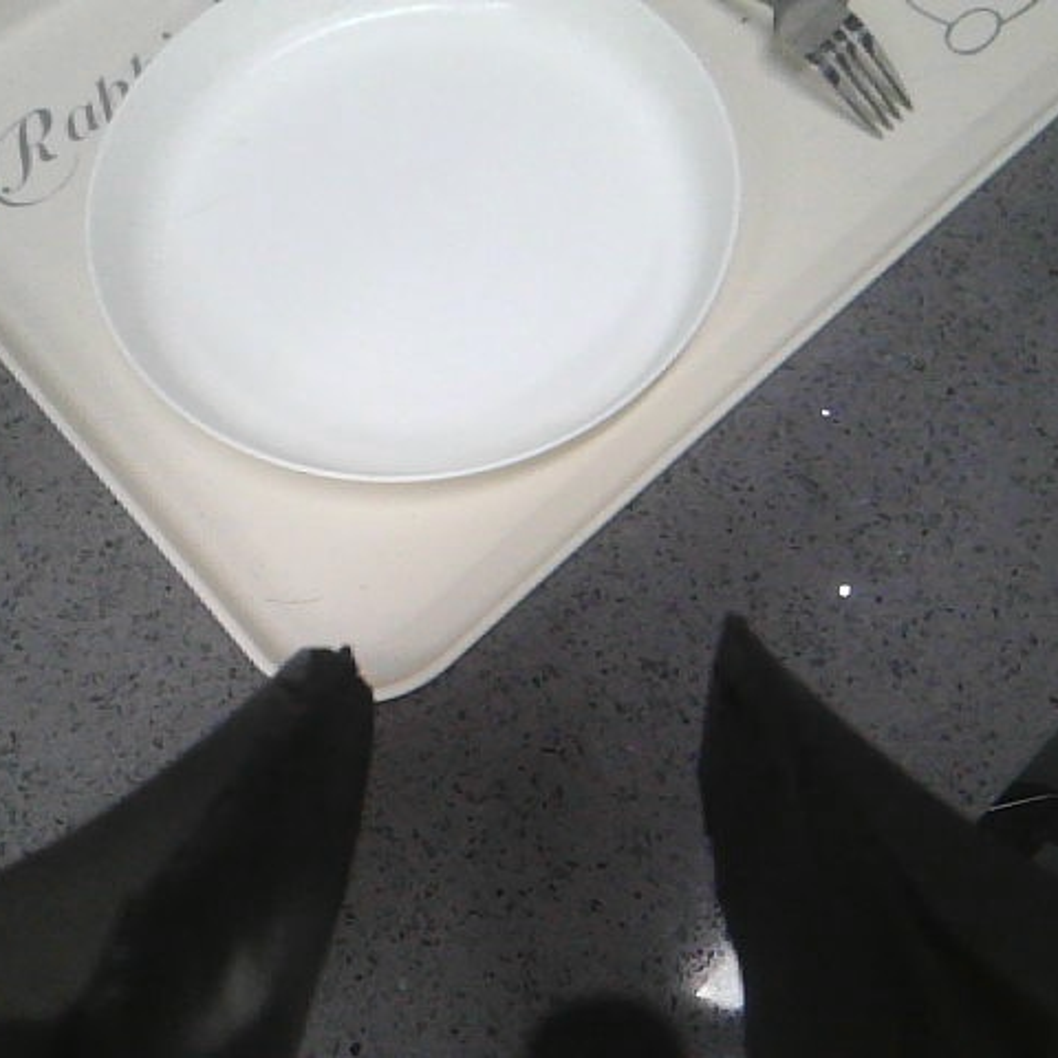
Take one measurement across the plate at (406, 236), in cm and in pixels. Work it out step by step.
Physical size: about 18.0 cm
Opposite edges: (89, 240), (732, 240)
Apparent size = 732 - 89 = 643 px
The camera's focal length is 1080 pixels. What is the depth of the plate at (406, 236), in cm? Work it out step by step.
Distance = focal length * physical size / apparent size = 1080 * 18.0 / 643 = 30.2 cm
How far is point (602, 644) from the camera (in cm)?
27.5
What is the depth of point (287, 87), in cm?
34.4
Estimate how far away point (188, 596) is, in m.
0.285
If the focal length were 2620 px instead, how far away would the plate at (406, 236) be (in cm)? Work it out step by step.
Distance = focal length * physical size / apparent size = 2620 * 18.0 / 643 = 73.3 cm
